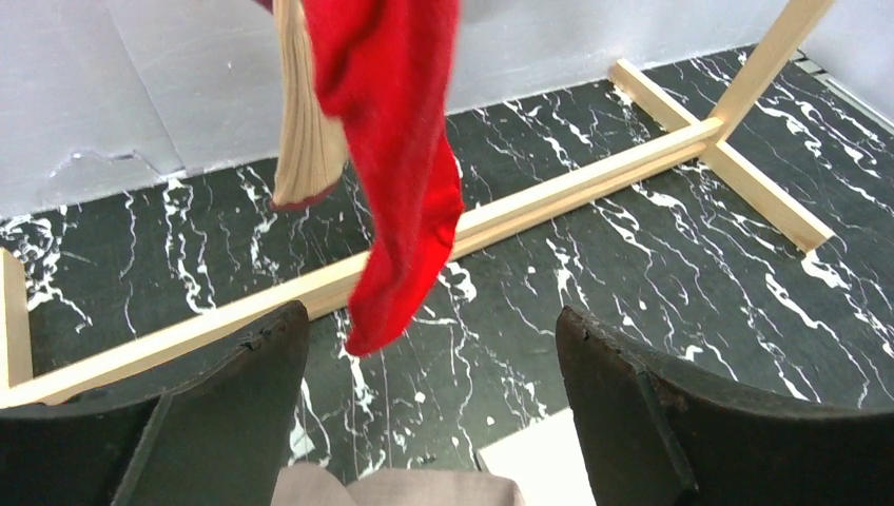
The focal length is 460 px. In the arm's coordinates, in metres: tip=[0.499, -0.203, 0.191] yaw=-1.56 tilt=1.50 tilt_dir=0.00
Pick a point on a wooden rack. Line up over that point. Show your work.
Wooden rack: pixel (694, 139)
Where the gripper would land: (414, 442)
Offset right in the picture ≈ 0.248 m
Offset up in the picture ≈ 0.256 m
Picture right, in the arm's axes = (cos(yaw), sin(yaw)) = (cos(-1.56), sin(-1.56)) = (0.011, -1.000)
Picture up, in the arm's axes = (-sin(yaw), cos(yaw)) = (1.000, 0.011)
Move = offset right × picture right + offset up × picture up = 0.248 × (0.011, -1.000) + 0.256 × (1.000, 0.011) = (0.259, -0.245) m
New position = tip + move = (0.499, -0.203) + (0.259, -0.245) = (0.758, -0.448) m
Length of the move = √(0.259² + (-0.245)²) = 0.357 m
Lined up to begin with (within 0.02 m)? 0.357 ≥ 0.02, so no
